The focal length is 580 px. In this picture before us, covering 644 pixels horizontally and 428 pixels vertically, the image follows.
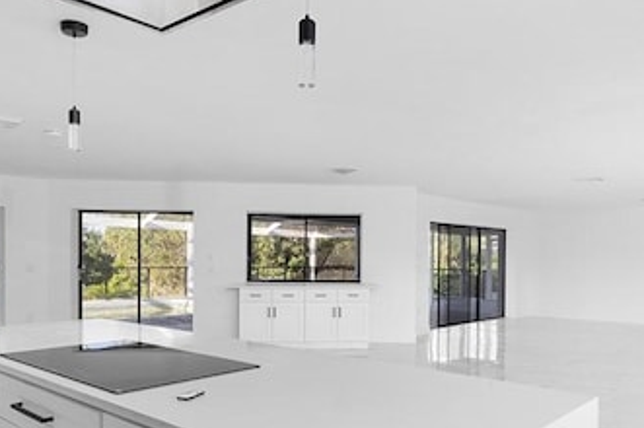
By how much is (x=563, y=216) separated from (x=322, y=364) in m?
11.0

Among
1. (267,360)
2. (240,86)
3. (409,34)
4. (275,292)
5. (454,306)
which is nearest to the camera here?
(267,360)

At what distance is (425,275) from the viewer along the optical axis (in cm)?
968

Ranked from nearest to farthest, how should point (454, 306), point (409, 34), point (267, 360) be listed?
point (267, 360) < point (409, 34) < point (454, 306)

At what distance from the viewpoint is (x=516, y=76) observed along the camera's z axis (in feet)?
10.9

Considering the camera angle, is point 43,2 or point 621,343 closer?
point 43,2

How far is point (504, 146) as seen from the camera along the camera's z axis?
533cm

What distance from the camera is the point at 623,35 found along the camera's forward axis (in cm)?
269

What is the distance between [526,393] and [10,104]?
3815mm

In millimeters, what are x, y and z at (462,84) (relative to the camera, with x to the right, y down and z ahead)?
(820, -744, 3476)

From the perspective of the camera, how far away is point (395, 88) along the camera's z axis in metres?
3.59

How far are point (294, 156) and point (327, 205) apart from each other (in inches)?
103

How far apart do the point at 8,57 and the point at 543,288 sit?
11123 mm

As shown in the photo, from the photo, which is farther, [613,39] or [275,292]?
[275,292]

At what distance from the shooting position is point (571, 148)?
5.35 meters

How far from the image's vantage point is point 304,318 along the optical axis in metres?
8.03

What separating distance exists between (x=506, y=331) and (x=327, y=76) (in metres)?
7.31

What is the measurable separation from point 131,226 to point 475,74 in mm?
6496

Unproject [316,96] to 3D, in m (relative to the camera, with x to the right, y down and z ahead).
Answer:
(-0.04, -0.75, 3.82)

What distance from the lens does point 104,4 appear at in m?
2.06

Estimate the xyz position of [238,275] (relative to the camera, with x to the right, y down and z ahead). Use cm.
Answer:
(-121, 91, 832)

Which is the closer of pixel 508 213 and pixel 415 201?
pixel 415 201

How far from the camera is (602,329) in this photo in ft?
32.2
